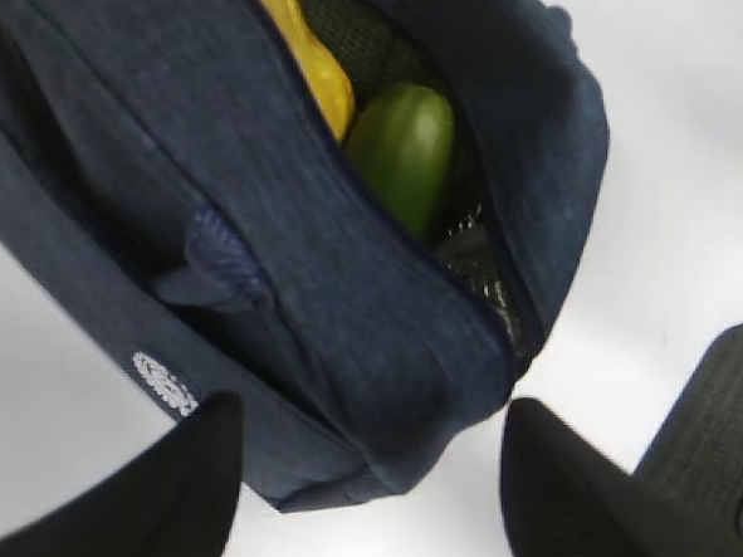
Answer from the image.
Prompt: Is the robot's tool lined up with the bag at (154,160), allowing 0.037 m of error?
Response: No

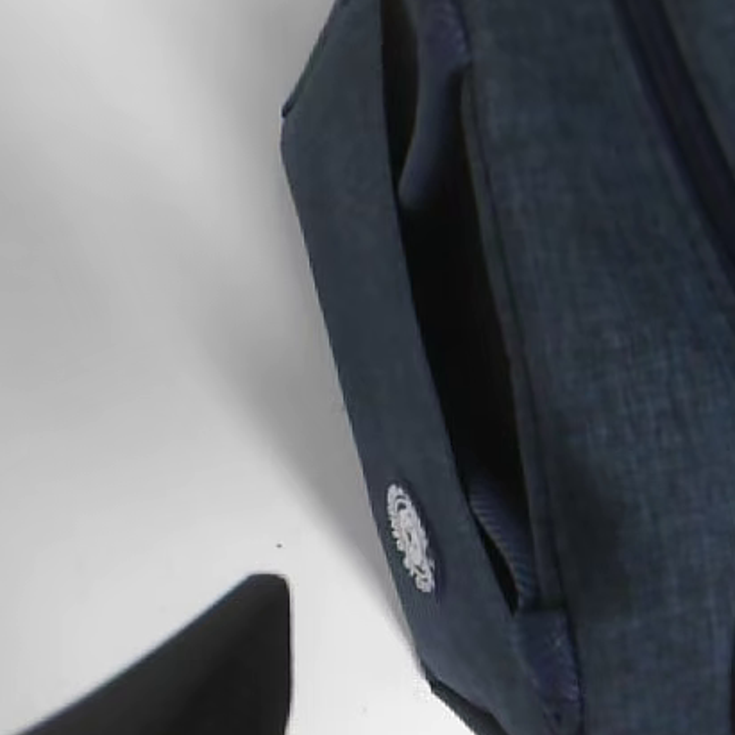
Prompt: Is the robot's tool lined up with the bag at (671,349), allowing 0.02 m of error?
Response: No

